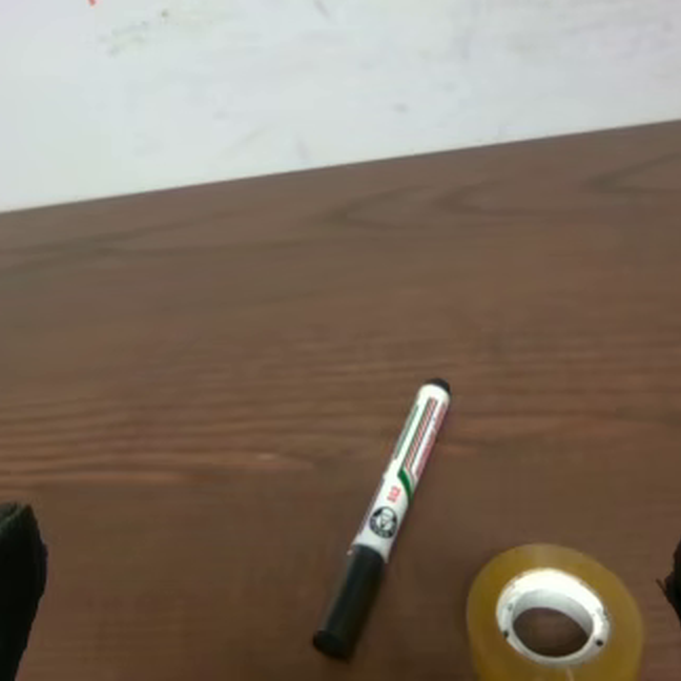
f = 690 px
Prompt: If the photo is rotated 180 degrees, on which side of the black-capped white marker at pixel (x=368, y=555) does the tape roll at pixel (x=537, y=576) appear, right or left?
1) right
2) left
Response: 2

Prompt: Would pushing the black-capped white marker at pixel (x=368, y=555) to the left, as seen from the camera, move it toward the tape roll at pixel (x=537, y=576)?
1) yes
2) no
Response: 2

